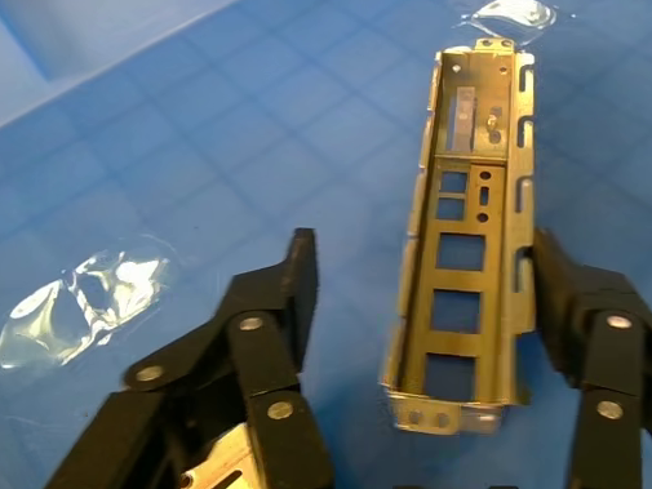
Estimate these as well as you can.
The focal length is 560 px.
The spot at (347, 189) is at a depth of 228 millimetres.
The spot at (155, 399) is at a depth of 103 millimetres.
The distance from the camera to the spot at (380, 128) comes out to 242 millimetres.
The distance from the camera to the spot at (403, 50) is 267 millimetres.
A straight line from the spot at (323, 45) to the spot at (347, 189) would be 93 millimetres long.
